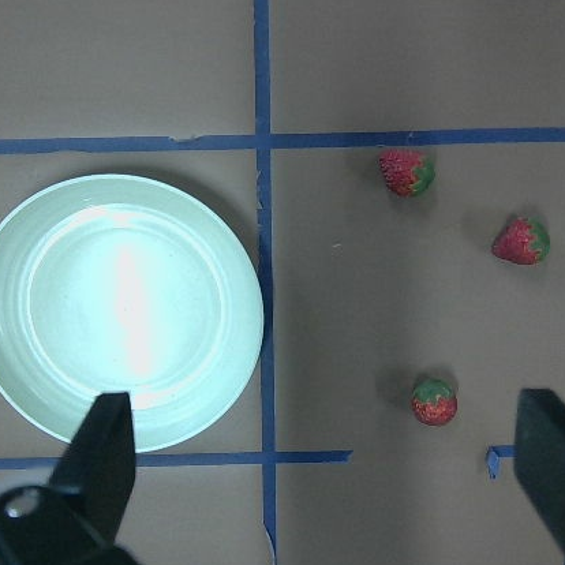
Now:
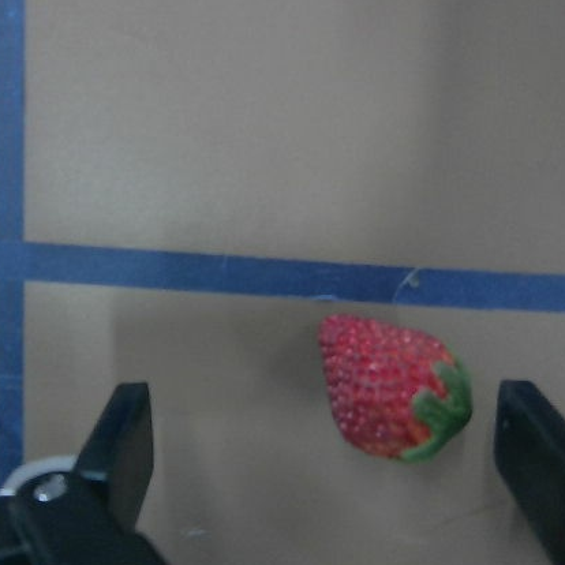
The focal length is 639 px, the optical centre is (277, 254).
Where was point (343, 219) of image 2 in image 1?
[386, 113]
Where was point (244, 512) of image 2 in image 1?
[358, 234]
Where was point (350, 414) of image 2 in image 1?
[396, 175]
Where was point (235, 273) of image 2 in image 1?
[348, 137]
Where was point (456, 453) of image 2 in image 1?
[438, 202]
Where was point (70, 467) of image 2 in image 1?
on the gripper
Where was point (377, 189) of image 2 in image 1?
[398, 100]
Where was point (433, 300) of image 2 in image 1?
[423, 141]
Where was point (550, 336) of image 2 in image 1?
[469, 151]
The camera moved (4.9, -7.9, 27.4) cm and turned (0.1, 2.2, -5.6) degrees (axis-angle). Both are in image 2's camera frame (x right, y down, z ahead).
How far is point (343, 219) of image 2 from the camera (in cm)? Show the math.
In image 1: (386, 113)
Lens distortion: small
With the camera's turn undone = (386, 113) rotated by (-0.1, -2.2, 5.6) degrees = (374, 125)
Shift in y = 125 - 219 = -94 px
Pixels from centre = 125 - 254 = -129 px
Depth = (focal length * move down - pixels from centre * move ahead) / shift = (639 * (-7.9) - (-129) * 27.4) / (-94) = (-5048.1 - (-3534.6)) / (-94) = -1513.5 / (-94) = 16.1 cm
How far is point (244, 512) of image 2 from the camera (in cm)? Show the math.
In image 1: (358, 234)
Lens distortion: small
With the camera's turn undone = (358, 234) rotated by (-0.1, -2.2, 5.6) degrees = (335, 242)
Shift in y = 242 - 512 = -270 px
Pixels from centre = 242 - 254 = -12 px
Depth = (focal length * move down - pixels from centre * move ahead) / shift = (639 * (-7.9) - (-12) * 27.4) / (-270) = (-5048.1 - (-328.8)) / (-270) = -4719.3 / (-270) = 17.5 cm
